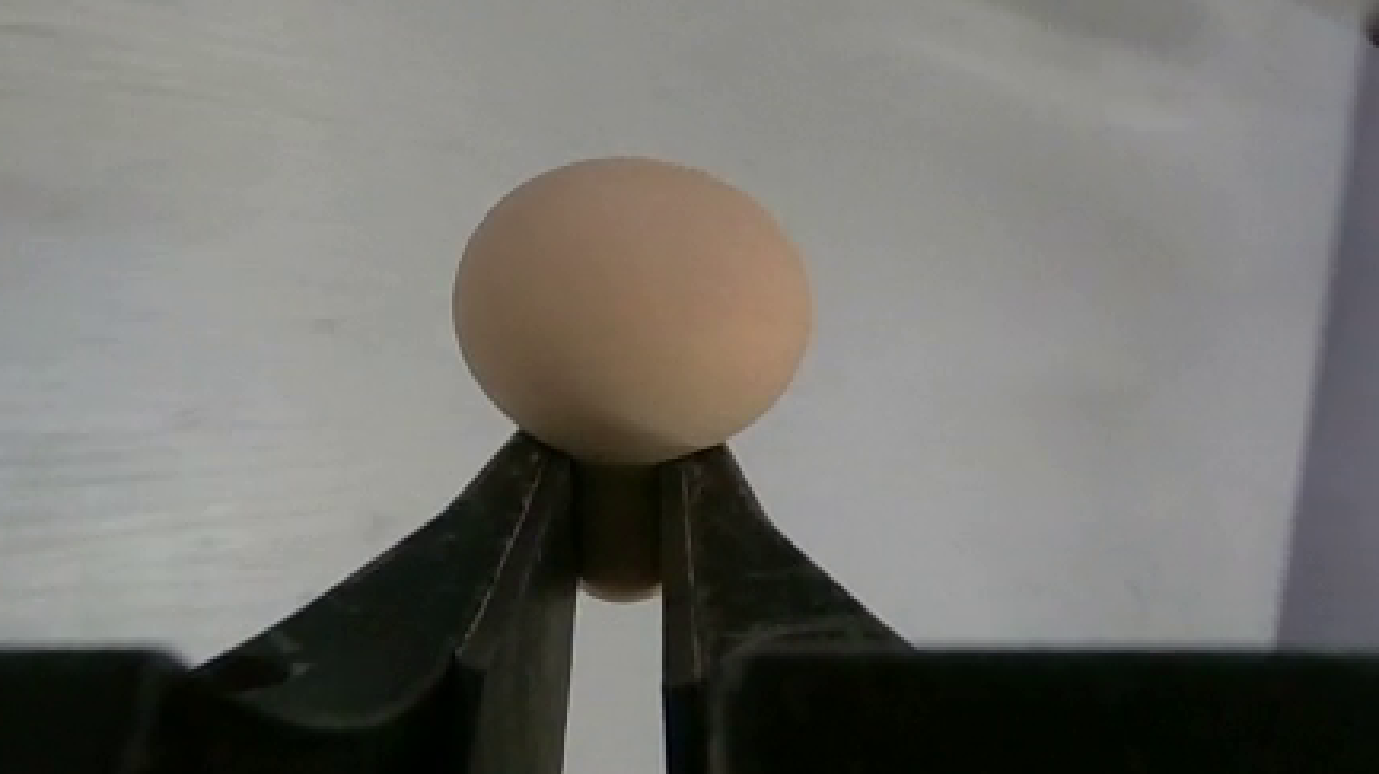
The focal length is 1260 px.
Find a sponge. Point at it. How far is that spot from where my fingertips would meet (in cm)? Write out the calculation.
Where the fingertips would meet: pixel (621, 446), depth ~ 14.9 cm
Sponge: pixel (632, 310), depth ~ 12.4 cm
Forward = object depth - fingertip depth = 12.4 - 14.9 = -2.5 cm
Right of the fingertips ~ 0.2 cm
Down from the fingertips ~ -1.6 cm
Straight-line distance = sqrt(forward**2 + right**2 + down**2) = sqrt((-2.5)**2 + 0.2**2 + (-1.6)**2) = 3.0 cm
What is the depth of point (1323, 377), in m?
0.78
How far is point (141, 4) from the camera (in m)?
0.21
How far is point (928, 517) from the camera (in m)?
0.43
